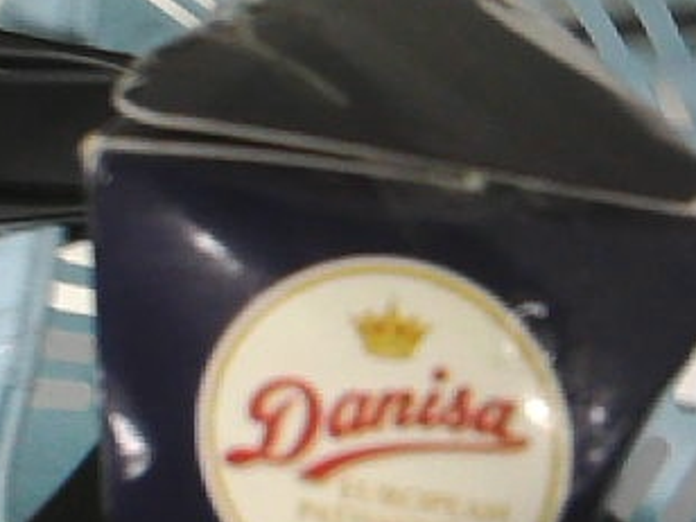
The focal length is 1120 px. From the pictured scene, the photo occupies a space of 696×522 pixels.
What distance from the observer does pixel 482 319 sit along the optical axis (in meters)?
0.070

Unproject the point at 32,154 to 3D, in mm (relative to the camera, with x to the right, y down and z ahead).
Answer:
(-52, -18, 183)

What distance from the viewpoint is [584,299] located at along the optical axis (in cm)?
7.1

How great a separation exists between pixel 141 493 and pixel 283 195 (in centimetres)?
2.3

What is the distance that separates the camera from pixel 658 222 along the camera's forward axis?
70 millimetres

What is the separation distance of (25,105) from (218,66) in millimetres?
112

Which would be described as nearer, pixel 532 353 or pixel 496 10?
pixel 532 353

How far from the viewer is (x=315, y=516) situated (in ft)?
0.240

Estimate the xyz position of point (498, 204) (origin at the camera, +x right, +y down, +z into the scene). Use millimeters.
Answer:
(9, -4, 70)

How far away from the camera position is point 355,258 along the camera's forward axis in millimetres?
70

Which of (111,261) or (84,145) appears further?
(84,145)

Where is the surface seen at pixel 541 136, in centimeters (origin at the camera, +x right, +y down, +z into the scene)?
(1.3, -0.8, 7.6)

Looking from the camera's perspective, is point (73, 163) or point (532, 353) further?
point (73, 163)

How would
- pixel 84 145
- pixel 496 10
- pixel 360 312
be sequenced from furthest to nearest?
pixel 84 145 > pixel 496 10 > pixel 360 312

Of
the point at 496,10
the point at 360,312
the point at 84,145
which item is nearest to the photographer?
the point at 360,312

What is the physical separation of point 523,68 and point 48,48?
118mm

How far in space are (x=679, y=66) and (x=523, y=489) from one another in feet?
0.859

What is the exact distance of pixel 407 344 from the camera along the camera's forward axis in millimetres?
70

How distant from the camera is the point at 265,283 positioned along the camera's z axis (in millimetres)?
70

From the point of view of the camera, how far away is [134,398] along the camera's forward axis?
0.074m

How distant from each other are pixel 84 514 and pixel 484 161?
0.141ft

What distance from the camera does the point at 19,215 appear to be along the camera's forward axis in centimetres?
18.3
